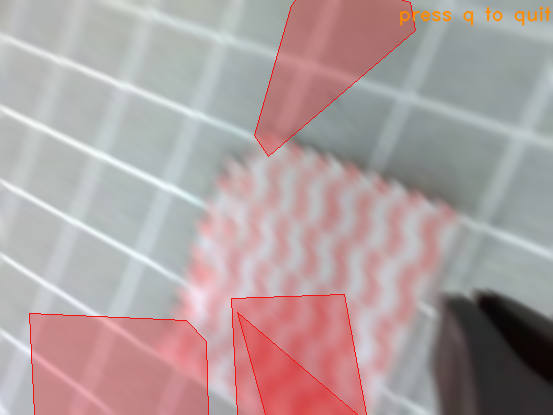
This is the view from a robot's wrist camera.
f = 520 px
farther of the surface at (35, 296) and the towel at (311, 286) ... the surface at (35, 296)
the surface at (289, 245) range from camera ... 9.4 inches
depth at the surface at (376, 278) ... 8.8 inches
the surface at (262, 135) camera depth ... 9.8 inches
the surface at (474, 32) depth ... 8.4 inches
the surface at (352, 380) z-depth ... 8.8 inches
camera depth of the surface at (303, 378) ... 9.1 inches
